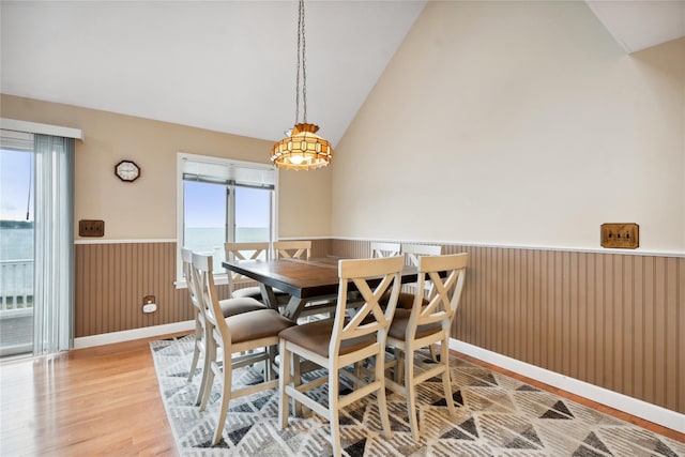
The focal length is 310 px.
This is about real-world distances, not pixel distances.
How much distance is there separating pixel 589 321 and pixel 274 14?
142 inches

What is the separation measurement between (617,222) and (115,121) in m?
4.38

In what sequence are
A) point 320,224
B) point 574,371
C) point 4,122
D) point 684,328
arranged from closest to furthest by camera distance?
point 684,328
point 574,371
point 4,122
point 320,224

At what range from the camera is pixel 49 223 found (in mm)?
2748

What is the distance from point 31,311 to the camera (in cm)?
279

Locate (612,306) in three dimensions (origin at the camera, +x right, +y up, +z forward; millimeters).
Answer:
(1774, -513, 2010)

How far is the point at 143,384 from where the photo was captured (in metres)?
2.28

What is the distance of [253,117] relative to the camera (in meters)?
3.75

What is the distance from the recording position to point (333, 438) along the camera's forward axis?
1.50m

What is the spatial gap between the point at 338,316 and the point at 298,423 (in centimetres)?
84

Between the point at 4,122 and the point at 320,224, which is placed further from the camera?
the point at 320,224

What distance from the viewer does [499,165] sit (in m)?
2.64

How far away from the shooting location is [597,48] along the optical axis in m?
2.09

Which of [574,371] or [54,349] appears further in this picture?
[54,349]

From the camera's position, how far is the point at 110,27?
2.51m

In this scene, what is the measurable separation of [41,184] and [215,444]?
2.75 m

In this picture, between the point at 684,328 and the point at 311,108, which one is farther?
the point at 311,108

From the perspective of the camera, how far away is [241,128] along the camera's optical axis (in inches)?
151

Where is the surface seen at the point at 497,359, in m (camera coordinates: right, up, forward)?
(1.33, -1.12, 2.63)

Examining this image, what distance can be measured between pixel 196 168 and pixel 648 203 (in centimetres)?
403

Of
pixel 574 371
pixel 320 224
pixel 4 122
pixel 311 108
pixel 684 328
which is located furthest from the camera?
pixel 320 224

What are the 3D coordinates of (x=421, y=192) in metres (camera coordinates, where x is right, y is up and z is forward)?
(0.85, 0.39, 3.31)

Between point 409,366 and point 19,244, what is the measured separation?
138 inches
